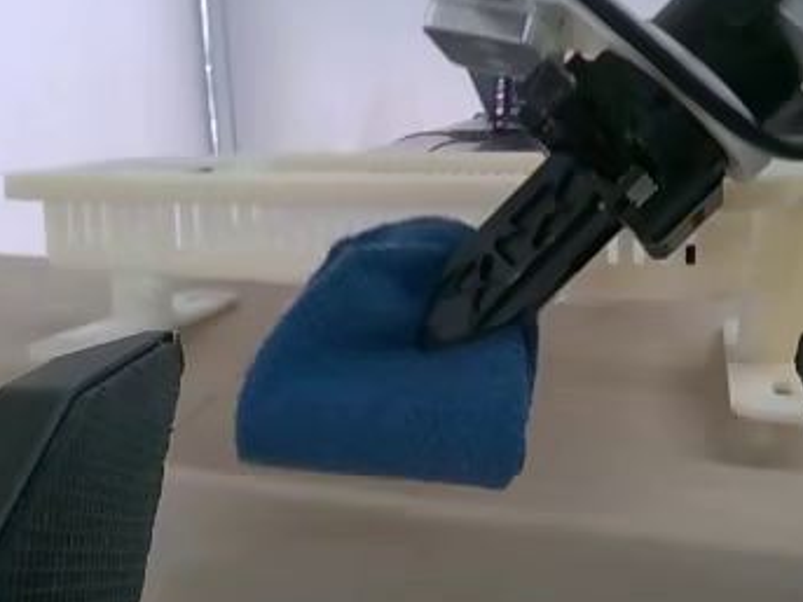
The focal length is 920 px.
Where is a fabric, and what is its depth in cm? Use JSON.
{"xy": [345, 392], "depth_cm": 26.7}
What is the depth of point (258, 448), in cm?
27.0
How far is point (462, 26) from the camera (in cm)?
26.8
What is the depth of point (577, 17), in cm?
24.5
